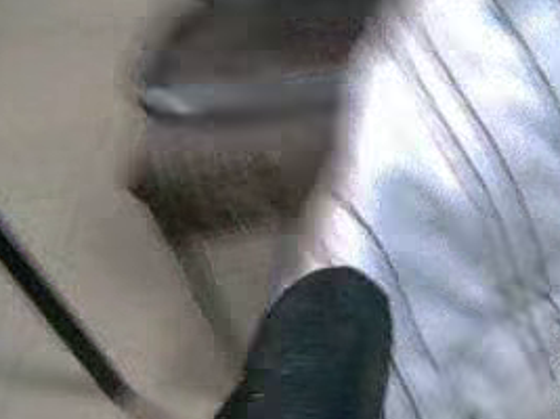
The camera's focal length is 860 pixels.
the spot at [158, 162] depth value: 83.5 cm
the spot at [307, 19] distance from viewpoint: 91.7 cm
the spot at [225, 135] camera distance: 82.9 cm
